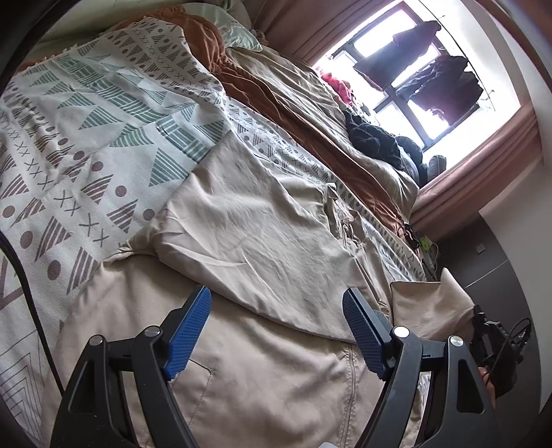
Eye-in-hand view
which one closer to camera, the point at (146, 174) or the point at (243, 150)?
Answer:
the point at (146, 174)
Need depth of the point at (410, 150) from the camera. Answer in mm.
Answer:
1584 millimeters
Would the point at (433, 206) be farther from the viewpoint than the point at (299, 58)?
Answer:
yes
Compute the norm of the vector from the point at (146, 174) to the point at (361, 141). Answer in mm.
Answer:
995 millimeters
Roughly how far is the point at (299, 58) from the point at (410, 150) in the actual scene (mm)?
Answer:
1308 millimeters
